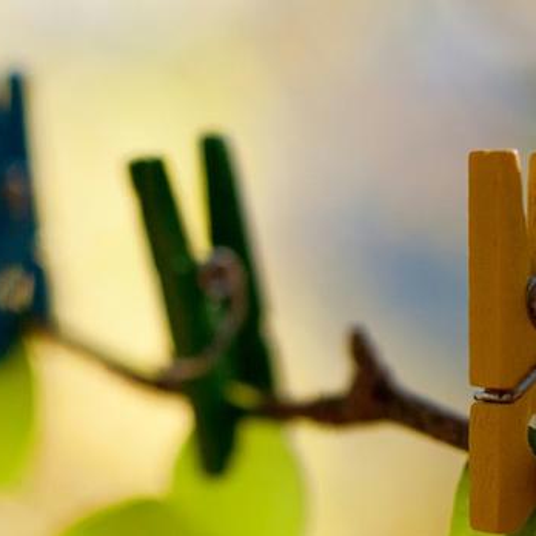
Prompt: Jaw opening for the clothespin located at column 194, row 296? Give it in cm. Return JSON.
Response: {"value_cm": 1.0}

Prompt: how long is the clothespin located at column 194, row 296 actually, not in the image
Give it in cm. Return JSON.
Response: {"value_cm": 3.4}

